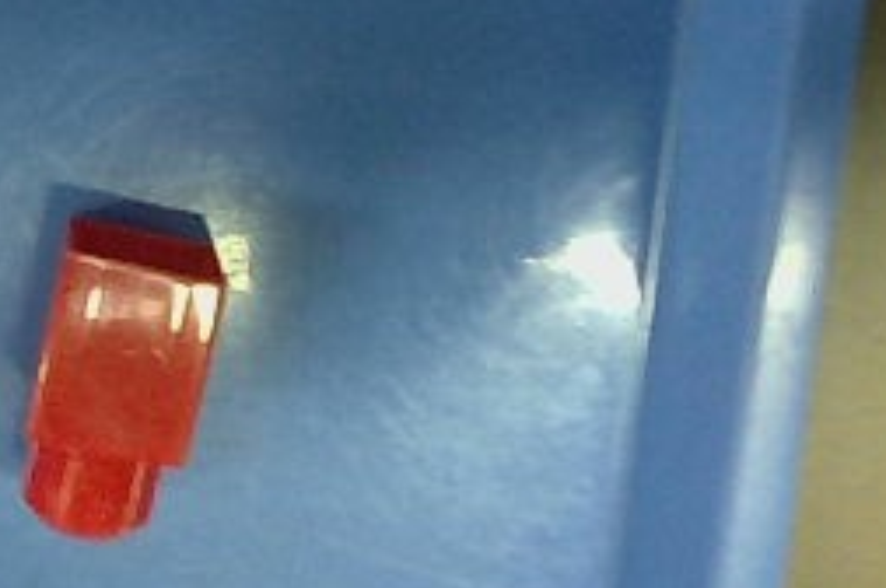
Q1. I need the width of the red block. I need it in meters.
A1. 0.033 meters

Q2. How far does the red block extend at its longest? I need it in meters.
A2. 0.064 meters

